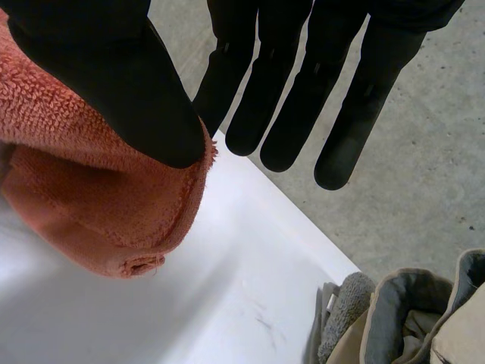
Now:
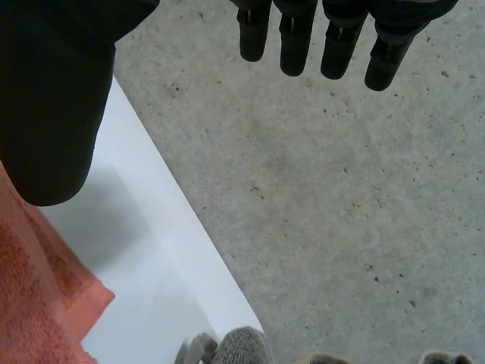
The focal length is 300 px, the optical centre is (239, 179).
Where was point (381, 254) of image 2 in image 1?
[469, 205]
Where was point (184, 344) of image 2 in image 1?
[319, 289]
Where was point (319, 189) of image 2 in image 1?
[395, 164]
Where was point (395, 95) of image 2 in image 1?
[442, 67]
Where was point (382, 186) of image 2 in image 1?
[452, 146]
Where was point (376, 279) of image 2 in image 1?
[471, 228]
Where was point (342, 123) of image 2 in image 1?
[399, 106]
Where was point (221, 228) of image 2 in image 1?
[321, 214]
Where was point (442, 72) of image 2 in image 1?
[484, 32]
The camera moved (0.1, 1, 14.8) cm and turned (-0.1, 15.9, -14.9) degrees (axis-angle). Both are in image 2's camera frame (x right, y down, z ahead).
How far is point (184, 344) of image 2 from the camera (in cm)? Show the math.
Match in image 1: (319, 289)
Lens distortion: small
Without the rotation = (319, 289) rotated by (0.1, -15.9, 14.9) degrees = (205, 292)
Disparity in y = 292 - 344 = -52 px
Pixels from centre = 292 - 179 = 113 px
Depth = (focal length * move down - pixels from centre * move ahead) / disparity = (300 * 1 - 113 * 14.8) / (-52) = (300 - 1672.4) / (-52) = -1372.4 / (-52) = 26.4 cm
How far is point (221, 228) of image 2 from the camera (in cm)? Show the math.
Match in image 1: (321, 214)
Lens distortion: small
Without the rotation = (321, 214) rotated by (0.1, -15.9, 14.9) degrees = (225, 221)
Disparity in y = 221 - 228 = -7 px, too small to triangulate
Depth ~ 49.8 cm
